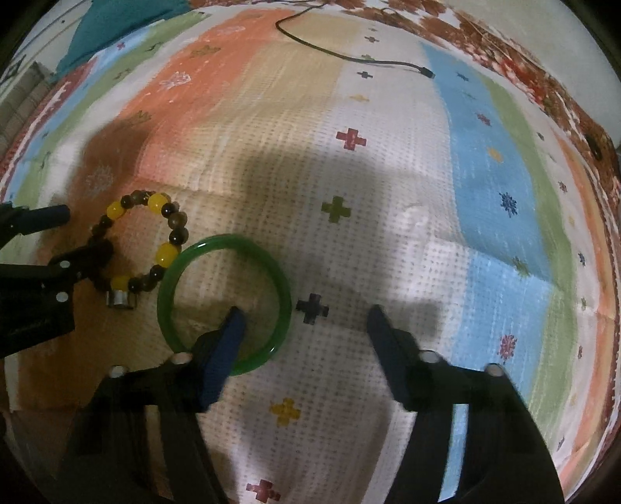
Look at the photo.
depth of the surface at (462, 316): 11.5 centimeters
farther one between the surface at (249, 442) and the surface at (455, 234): the surface at (455, 234)
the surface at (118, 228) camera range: 12.0 centimeters
